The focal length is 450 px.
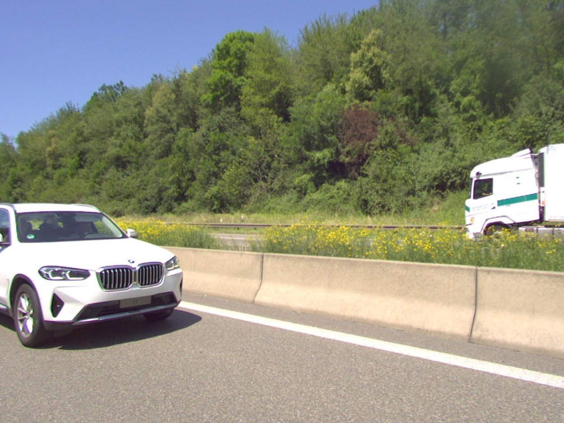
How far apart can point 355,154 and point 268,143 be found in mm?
11998

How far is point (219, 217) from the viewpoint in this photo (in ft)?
151

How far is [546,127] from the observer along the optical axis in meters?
30.1

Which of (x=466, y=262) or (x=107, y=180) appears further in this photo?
(x=107, y=180)

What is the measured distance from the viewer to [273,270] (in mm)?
7330

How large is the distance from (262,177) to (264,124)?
739 cm

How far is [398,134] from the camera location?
40.0m

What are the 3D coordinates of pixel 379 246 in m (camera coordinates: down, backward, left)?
(0.61, -7.99, -1.73)

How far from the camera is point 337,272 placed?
6.48 meters

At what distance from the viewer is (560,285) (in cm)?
458

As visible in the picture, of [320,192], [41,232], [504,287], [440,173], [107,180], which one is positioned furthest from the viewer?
[107,180]

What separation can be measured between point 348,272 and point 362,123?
36458mm

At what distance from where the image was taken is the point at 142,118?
263 ft

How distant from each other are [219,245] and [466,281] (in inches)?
243

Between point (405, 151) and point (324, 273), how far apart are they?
31.6 metres

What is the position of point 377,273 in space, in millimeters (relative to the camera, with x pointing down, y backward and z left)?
(808, -6056, -1286)

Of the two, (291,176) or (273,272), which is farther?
(291,176)

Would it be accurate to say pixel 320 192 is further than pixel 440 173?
Yes

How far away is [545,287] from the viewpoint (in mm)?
4699

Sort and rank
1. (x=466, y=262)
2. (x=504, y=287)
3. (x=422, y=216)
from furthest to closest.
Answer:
1. (x=422, y=216)
2. (x=466, y=262)
3. (x=504, y=287)

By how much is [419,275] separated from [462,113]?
44.3m

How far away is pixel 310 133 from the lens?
4388 cm

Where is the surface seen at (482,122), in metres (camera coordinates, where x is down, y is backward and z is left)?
(-7.77, -40.01, -17.98)
